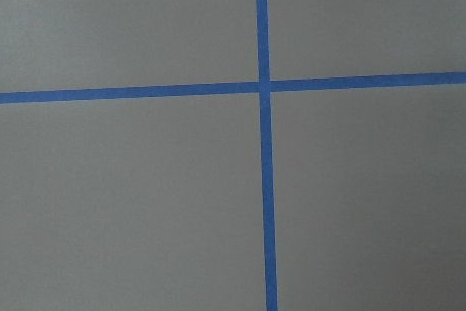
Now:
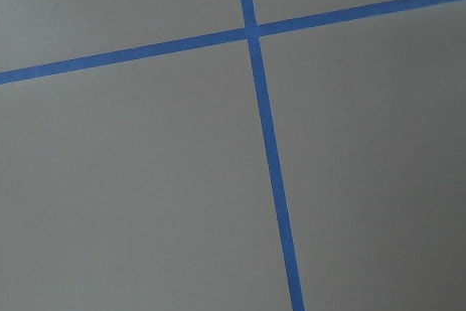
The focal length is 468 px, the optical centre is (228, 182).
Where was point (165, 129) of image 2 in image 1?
[172, 164]
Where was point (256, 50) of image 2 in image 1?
[265, 103]
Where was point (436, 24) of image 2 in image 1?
[435, 102]
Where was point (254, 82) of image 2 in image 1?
[260, 132]
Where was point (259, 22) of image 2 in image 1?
[271, 78]
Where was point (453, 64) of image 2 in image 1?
[447, 141]
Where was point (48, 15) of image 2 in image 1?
[79, 45]
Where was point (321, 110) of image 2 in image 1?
[319, 166]
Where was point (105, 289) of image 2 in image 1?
[94, 306]
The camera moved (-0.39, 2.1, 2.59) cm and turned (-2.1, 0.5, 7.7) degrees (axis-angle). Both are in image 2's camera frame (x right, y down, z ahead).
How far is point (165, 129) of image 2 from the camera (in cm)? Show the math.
In image 1: (172, 164)
Lens distortion: small
Corrected for the turn = (172, 164) rotated by (2.1, -0.5, -7.7) degrees = (165, 155)
Disparity in y = 155 - 129 = 26 px
Pixels from centre = 155 - 182 = -27 px
Depth = (focal length * move down - pixels from centre * move ahead) / disparity = (468 * 2.1 - (-27) * 2.59) / 26 = (982.8 - (-69.93)) / 26 = 1052.73 / 26 = 40.5 cm
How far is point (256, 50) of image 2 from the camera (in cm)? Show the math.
In image 1: (265, 103)
Lens distortion: small
Corrected for the turn = (265, 103) rotated by (2.1, -0.5, -7.7) degrees = (249, 81)
Disparity in y = 81 - 50 = 31 px
Pixels from centre = 81 - 182 = -101 px
Depth = (focal length * move down - pixels from centre * move ahead) / disparity = (468 * 2.1 - (-101) * 2.59) / 31 = (982.8 - (-261.59)) / 31 = 1244.39 / 31 = 40.1 cm
